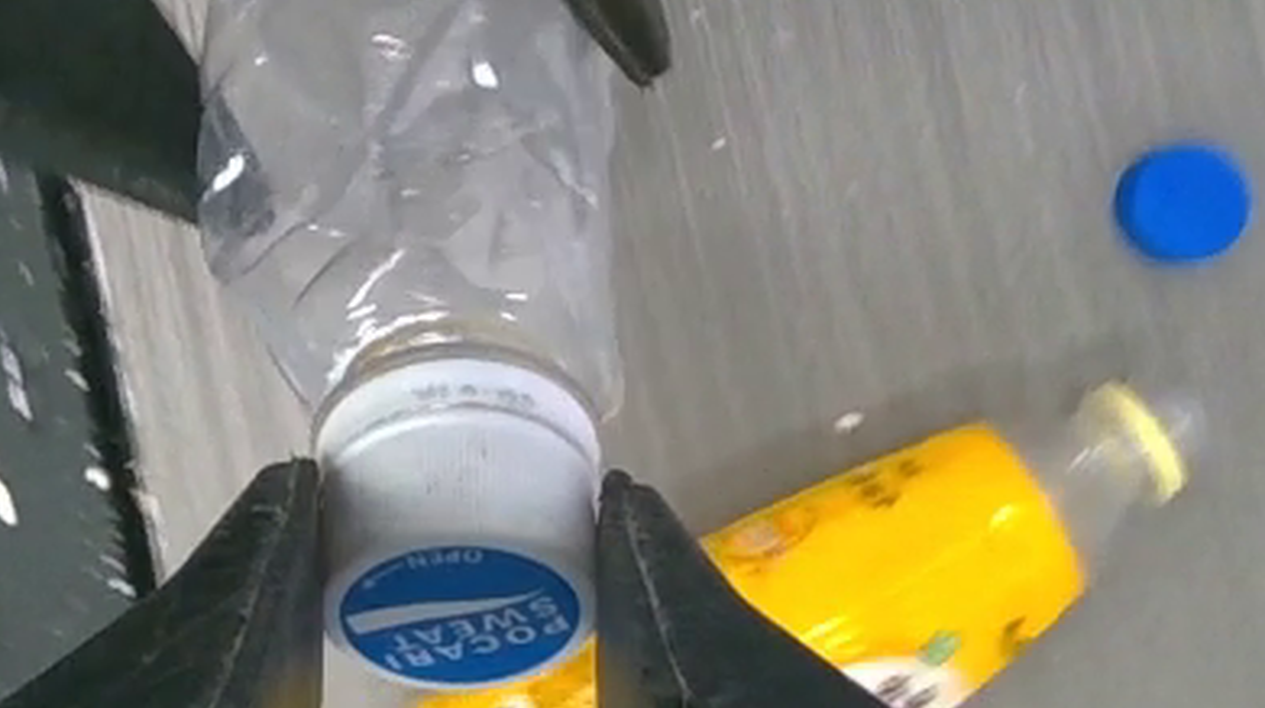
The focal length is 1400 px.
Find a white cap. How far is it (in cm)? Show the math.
Pixel: (454, 438)
Endpoints: (459, 360), (459, 686)
Span in the image = 686 - 360 = 326 px
True span ≈ 3.3 cm
Depth = focal length * true span / span in the image = 1400 * 3.3 / 326 = 14.2 cm
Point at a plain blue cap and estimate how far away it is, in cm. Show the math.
Pixel: (1179, 192)
Endpoints: (1114, 203), (1250, 203)
Span in the image = 1250 - 1114 = 136 px
True span ≈ 3.2 cm
Depth = focal length * true span / span in the image = 1400 * 3.2 / 136 = 32.9 cm
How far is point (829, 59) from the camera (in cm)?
36.6
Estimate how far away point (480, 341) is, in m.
0.148
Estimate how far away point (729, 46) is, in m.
0.368
